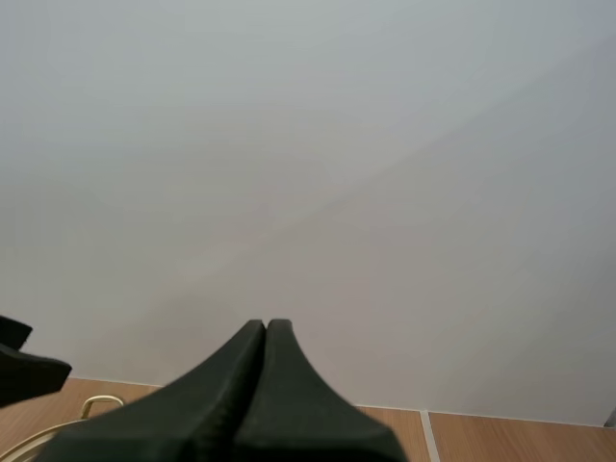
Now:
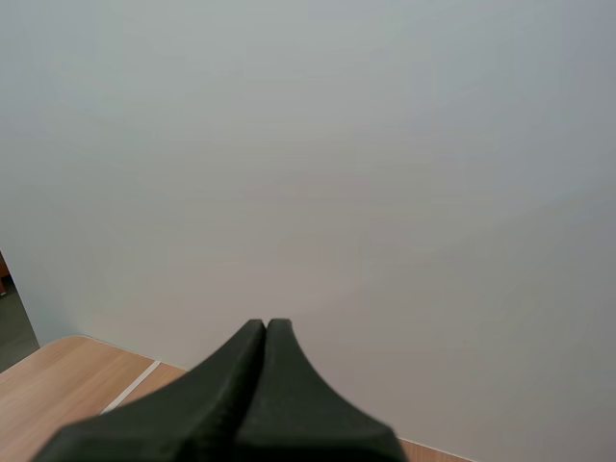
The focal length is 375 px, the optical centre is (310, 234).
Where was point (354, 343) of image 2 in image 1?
[236, 316]
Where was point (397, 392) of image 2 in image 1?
hidden
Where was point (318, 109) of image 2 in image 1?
[164, 77]
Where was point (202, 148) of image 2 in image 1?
[35, 124]
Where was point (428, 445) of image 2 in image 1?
hidden
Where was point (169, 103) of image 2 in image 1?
out of view
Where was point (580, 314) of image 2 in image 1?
[426, 260]
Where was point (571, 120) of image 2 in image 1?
[401, 87]
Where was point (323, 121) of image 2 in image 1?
[172, 91]
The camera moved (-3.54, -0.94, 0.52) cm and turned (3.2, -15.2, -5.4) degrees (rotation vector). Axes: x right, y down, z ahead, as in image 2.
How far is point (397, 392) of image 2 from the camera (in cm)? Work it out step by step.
Same point in image 1: hidden, so can't triangulate
Depth by eye ≈ 49.2 cm
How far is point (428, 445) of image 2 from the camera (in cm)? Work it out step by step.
Same point in image 1: hidden, so can't triangulate
Depth by eye ≈ 50.9 cm
